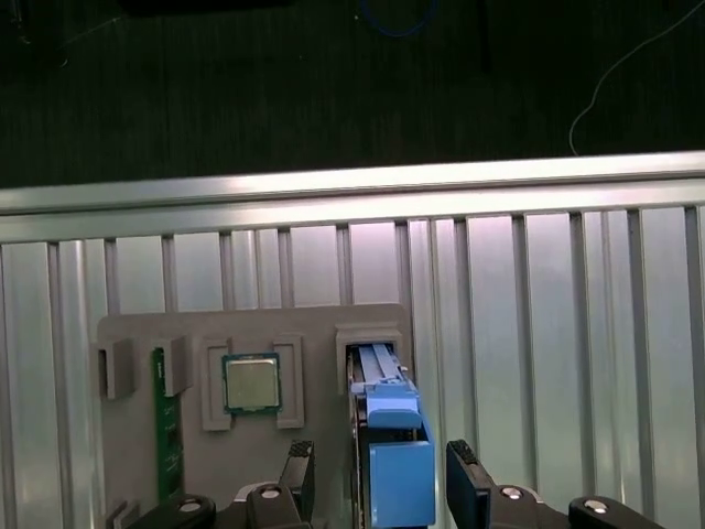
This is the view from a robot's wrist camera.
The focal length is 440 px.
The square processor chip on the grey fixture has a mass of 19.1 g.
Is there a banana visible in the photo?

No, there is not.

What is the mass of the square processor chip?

19.1 g

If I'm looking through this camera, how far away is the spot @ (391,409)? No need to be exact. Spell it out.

Thirteen centimetres.

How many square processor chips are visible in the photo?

There is one square processor chip.

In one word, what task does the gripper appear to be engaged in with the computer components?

Assembly

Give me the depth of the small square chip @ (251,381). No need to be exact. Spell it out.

Twenty-seven centimetres.

